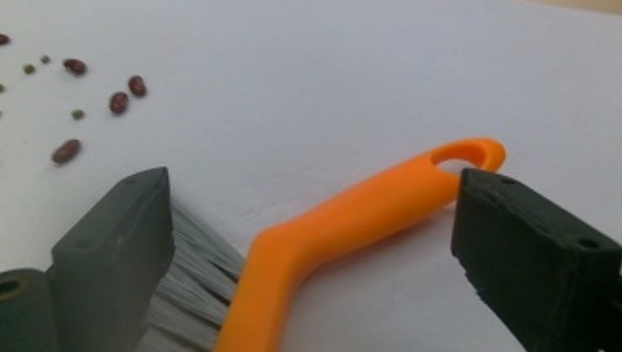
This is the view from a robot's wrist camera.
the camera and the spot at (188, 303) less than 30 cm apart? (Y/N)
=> Y
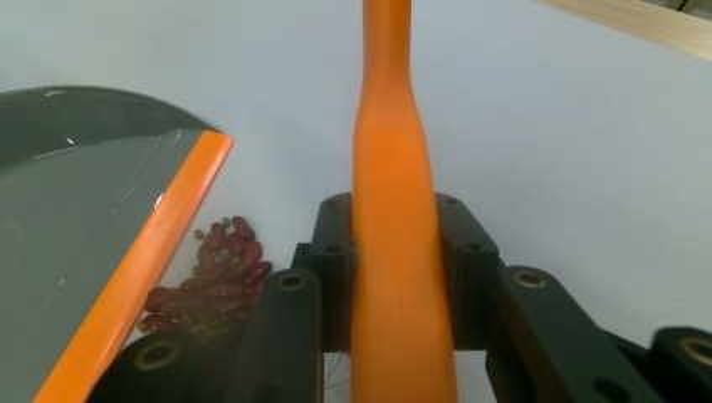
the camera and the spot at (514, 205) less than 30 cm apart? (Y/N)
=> Y
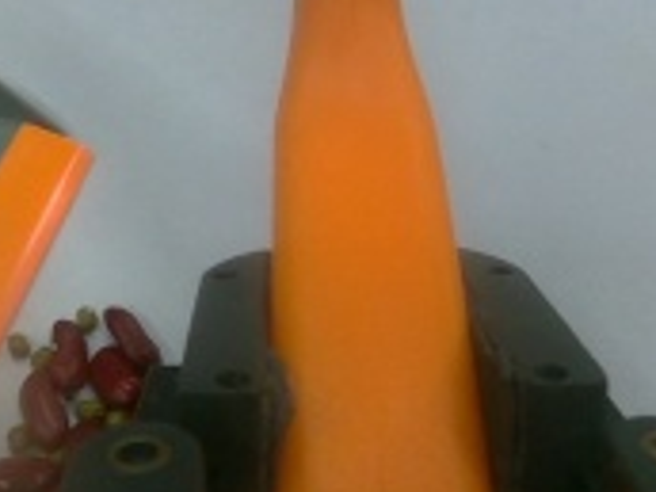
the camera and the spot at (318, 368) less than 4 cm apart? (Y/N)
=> N
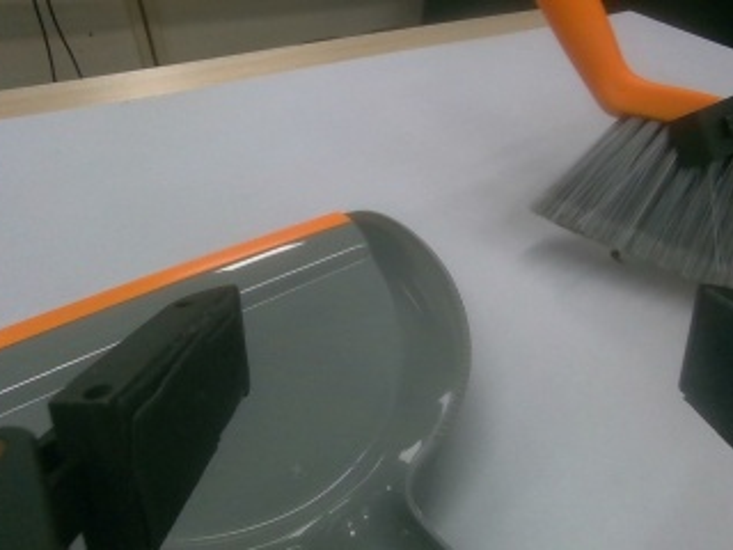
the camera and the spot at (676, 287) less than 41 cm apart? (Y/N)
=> Y
